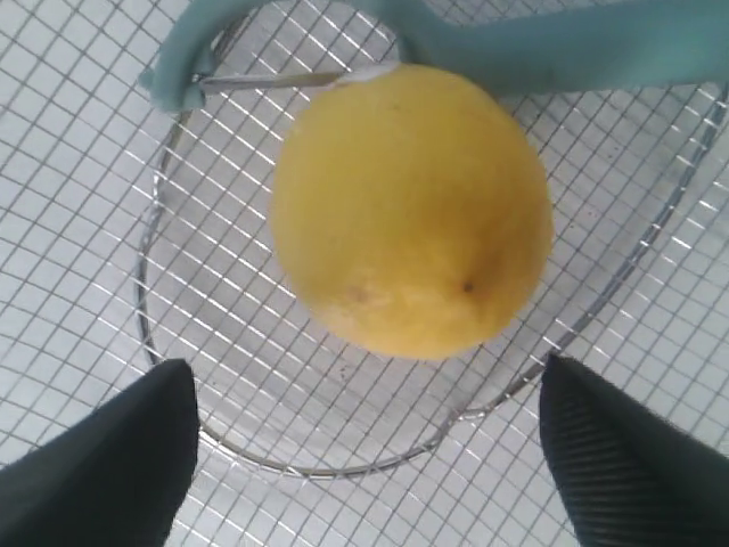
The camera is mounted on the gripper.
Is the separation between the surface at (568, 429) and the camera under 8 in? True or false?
True
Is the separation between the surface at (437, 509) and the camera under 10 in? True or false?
True
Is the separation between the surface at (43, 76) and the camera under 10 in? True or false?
True
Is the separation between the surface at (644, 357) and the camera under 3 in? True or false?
False
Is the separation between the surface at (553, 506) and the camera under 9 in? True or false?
True
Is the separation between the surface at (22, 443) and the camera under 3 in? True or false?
False
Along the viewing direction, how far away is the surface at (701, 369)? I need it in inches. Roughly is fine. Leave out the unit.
7
